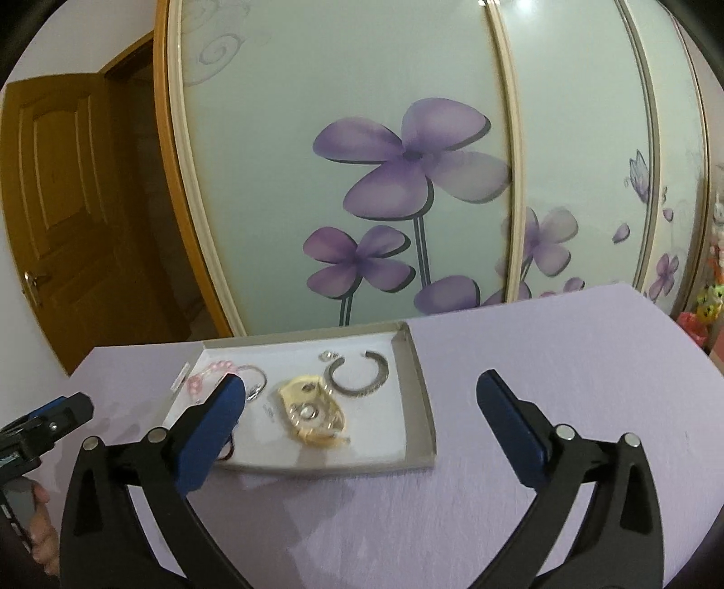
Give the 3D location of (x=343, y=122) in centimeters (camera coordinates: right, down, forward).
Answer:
(-4.1, -38.5, 54.1)

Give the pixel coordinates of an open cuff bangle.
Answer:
(357, 375)

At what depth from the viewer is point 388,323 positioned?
0.35m

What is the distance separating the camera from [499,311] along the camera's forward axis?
0.38 meters

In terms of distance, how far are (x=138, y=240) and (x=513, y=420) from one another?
1.98 metres

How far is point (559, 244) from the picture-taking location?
72.6 centimetres

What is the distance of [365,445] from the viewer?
0.23m

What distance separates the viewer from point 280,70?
465 millimetres

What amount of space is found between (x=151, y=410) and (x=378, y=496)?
1.028 feet

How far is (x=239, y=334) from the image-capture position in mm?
789

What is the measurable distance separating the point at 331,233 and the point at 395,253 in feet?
0.55

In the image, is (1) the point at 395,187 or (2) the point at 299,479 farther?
(1) the point at 395,187

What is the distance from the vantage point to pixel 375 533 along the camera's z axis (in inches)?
6.02

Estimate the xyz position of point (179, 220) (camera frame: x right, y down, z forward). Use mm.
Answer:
(-476, -191, 599)

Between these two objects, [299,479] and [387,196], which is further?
[387,196]

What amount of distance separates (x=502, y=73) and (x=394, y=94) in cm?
29.5

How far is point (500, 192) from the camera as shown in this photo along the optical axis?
0.62m

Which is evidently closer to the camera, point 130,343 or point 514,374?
point 514,374
